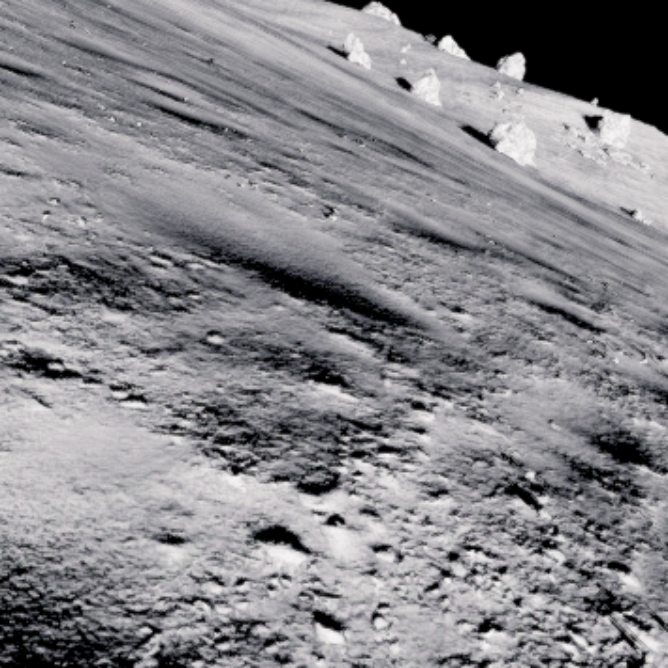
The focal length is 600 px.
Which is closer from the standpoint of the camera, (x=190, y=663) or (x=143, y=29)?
(x=190, y=663)

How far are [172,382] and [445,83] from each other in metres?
67.4

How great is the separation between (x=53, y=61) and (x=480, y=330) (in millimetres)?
4080

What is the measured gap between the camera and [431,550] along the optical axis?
4.32 ft

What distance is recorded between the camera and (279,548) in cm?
116

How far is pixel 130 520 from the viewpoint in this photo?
1.10 metres

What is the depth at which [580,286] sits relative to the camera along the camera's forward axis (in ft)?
18.8

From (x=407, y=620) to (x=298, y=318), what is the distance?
124 centimetres

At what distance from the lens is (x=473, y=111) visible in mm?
55721

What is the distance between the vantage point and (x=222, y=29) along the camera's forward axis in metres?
21.3

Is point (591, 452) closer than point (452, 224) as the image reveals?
Yes

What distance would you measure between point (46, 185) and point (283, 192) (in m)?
1.80

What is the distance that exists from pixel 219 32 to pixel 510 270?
17049 mm

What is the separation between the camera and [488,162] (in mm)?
22476

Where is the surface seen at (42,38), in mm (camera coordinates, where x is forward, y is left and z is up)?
(5929, 2686, 2659)

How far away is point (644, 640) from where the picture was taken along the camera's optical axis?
51.3 inches

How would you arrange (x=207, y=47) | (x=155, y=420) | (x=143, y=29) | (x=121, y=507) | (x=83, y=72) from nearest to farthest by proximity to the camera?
(x=121, y=507) < (x=155, y=420) < (x=83, y=72) < (x=143, y=29) < (x=207, y=47)

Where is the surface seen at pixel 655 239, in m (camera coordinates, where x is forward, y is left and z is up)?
(33.63, -17.33, 4.84)

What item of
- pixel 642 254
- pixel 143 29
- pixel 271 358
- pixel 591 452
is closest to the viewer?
pixel 271 358

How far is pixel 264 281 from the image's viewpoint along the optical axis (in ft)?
7.75

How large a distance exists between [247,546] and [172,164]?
8.85 ft

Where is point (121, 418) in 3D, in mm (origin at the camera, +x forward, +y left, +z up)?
(1337, 480, -196)

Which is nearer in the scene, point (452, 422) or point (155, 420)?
point (155, 420)
